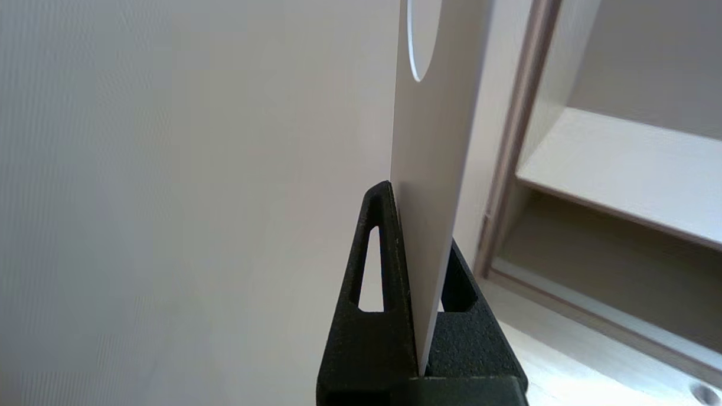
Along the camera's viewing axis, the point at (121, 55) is 16.0 cm out.
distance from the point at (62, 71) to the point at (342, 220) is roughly 24.1 cm
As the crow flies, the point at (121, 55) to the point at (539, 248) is 126.6 cm.
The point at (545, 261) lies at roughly 118.0 cm from the camera.
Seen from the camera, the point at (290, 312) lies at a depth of 33.1 cm.
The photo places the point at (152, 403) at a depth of 23.3 cm.
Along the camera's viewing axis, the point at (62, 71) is 14.5 cm out.
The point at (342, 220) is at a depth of 35.6 cm.
